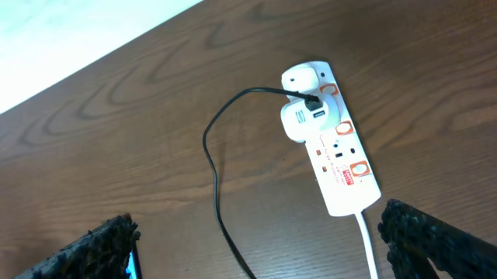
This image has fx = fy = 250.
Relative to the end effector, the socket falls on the right.
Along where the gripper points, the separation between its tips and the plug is 21.6 centimetres.
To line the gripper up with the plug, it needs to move 7.1 centimetres right.
